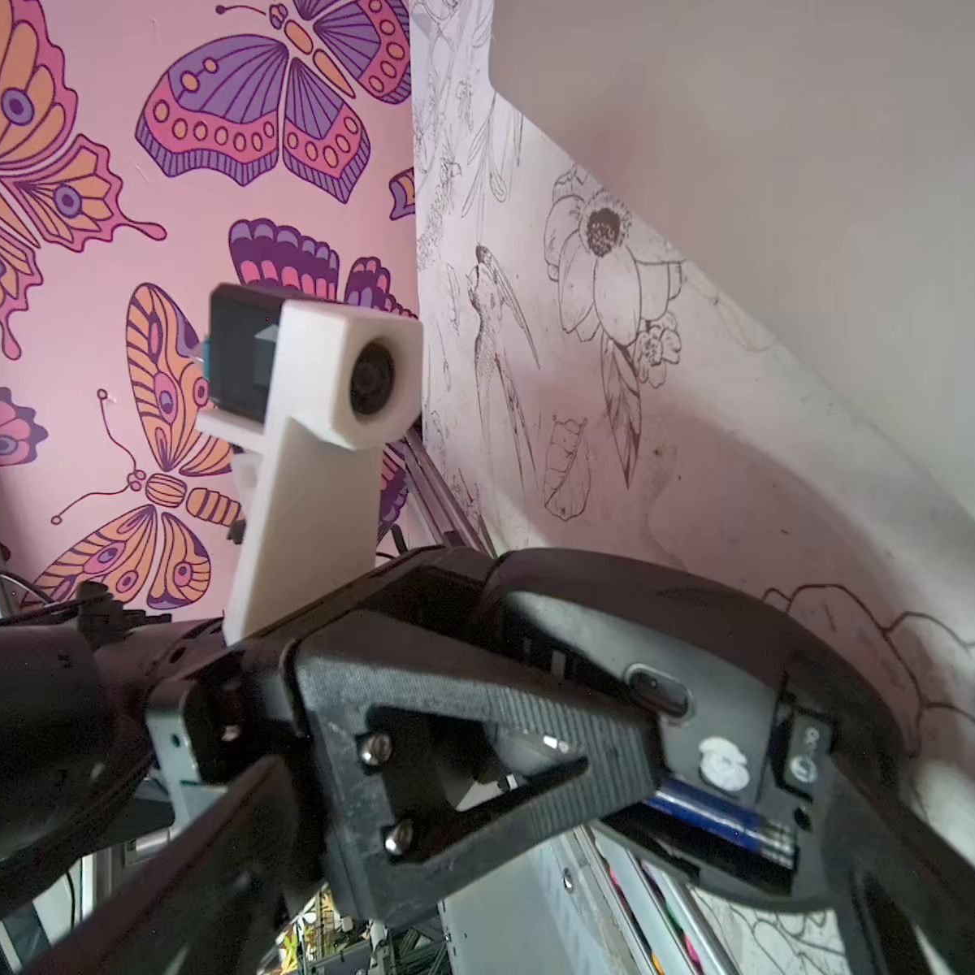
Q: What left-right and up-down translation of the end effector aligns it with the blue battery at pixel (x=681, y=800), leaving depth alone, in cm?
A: right: 2.6, down: 2.0
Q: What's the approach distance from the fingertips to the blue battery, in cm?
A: 1.2
